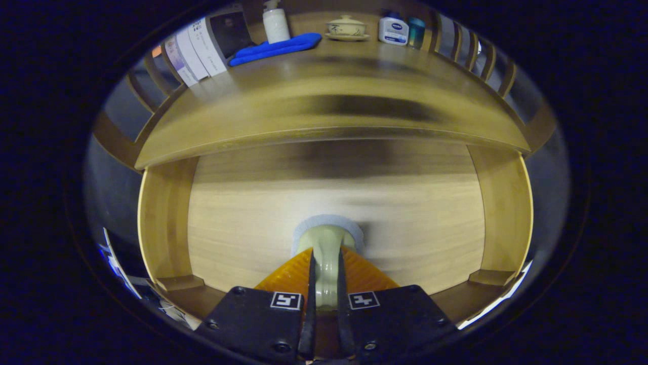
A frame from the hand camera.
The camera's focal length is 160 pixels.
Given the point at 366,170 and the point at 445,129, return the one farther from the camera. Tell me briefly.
Farther: the point at 366,170
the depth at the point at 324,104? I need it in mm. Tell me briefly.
Looks like 94 mm.
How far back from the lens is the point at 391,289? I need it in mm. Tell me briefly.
Maybe 60 mm.
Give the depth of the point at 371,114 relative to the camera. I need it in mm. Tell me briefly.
Somewhere near 89 mm.
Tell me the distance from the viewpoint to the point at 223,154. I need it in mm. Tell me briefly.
It's about 231 mm away.
